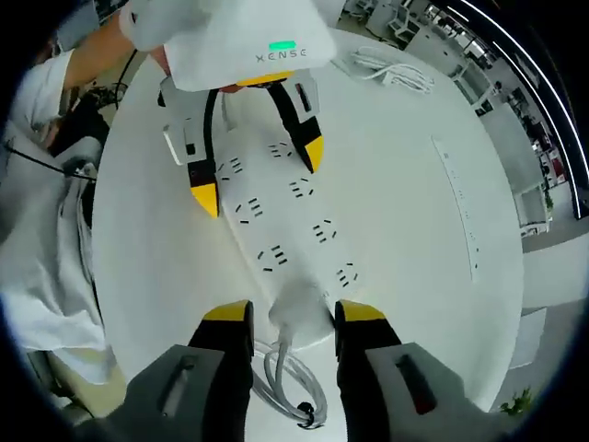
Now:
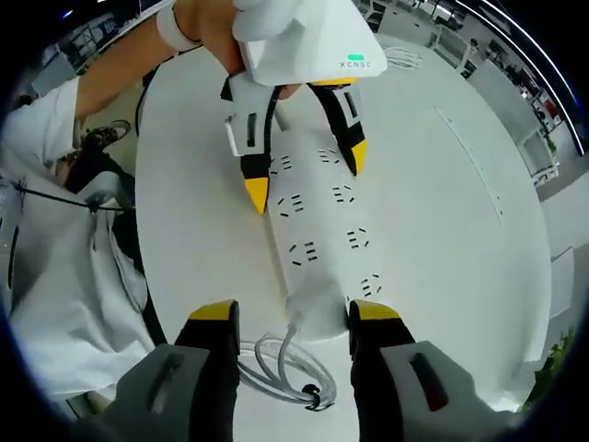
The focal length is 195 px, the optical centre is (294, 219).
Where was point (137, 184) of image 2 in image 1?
[101, 163]
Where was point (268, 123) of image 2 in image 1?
moved
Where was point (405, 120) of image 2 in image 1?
[390, 144]
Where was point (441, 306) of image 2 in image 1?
hidden
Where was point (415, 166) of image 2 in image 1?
[384, 200]
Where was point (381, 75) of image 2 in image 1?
[381, 91]
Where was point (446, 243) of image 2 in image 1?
[396, 294]
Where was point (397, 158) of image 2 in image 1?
[363, 187]
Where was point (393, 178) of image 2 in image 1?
[350, 209]
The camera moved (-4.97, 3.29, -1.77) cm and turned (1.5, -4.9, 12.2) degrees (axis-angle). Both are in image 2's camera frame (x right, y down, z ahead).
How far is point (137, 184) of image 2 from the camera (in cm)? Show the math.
In image 1: (101, 163)
Lens distortion: too large to triangulate
Depth ≈ 20.7 cm
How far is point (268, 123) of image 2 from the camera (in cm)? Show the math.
In image 1: it moved, so can't triangulate
Depth ≈ 13.5 cm
